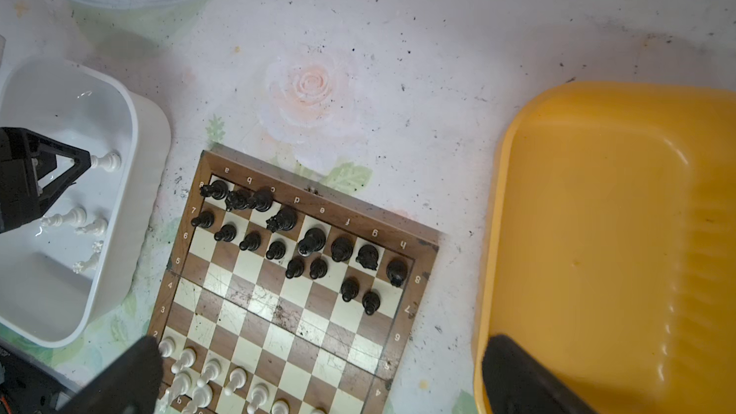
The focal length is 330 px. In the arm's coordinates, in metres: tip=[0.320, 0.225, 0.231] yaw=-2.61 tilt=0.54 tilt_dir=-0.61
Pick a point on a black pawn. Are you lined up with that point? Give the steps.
Black pawn: at (294, 269)
Where the gripper would land: (375, 230)
Gap right in the image ≈ -0.070 m
Gap up in the image ≈ -0.032 m
Image right, in the arm's axes = (cos(yaw), sin(yaw)) = (cos(-2.61), sin(-2.61)) = (-0.862, -0.507)
Image up, in the arm's axes = (-sin(yaw), cos(yaw)) = (0.507, -0.862)
Move = gap right × image right + gap up × image up = -0.070 × (-0.862, -0.507) + (-0.032) × (0.507, -0.862) = (0.044, 0.063) m
Goal = tip + move = (0.320, 0.225) + (0.044, 0.063) = (0.364, 0.288) m
Distance to move = √(0.044² + 0.063²) = 0.077 m
Lined up (within 0.02 m)? 0.077 ≥ 0.02, so no
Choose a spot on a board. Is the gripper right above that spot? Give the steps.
Board: at (280, 327)
Where the gripper would land: (375, 230)
Gap right in the image ≈ -0.088 m
Gap up in the image ≈ -0.087 m
Image right, in the arm's axes = (cos(yaw), sin(yaw)) = (cos(-2.61), sin(-2.61)) = (-0.862, -0.507)
Image up, in the arm's axes = (-sin(yaw), cos(yaw)) = (0.507, -0.862)
Move = gap right × image right + gap up × image up = -0.088 × (-0.862, -0.507) + (-0.087) × (0.507, -0.862) = (0.032, 0.120) m
Goal = tip + move = (0.320, 0.225) + (0.032, 0.120) = (0.352, 0.345) m
Distance to move = √(0.032² + 0.120²) = 0.124 m
Lined up (within 0.02 m)? 0.124 ≥ 0.02, so no
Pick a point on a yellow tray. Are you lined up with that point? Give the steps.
Yellow tray: at (645, 218)
Where the gripper would land: (375, 230)
Gap right in the image ≈ 0.210 m
Gap up in the image ≈ 0.014 m
Image right, in the arm's axes = (cos(yaw), sin(yaw)) = (cos(-2.61), sin(-2.61)) = (-0.862, -0.507)
Image up, in the arm's axes = (-sin(yaw), cos(yaw)) = (0.507, -0.862)
Move = gap right × image right + gap up × image up = 0.210 × (-0.862, -0.507) + 0.014 × (0.507, -0.862) = (-0.174, -0.119) m
Goal = tip + move = (0.320, 0.225) + (-0.174, -0.119) = (0.146, 0.106) m
Distance to move = √((-0.174)² + (-0.119)²) = 0.211 m
Lined up (within 0.02 m)? 0.211 ≥ 0.02, so no
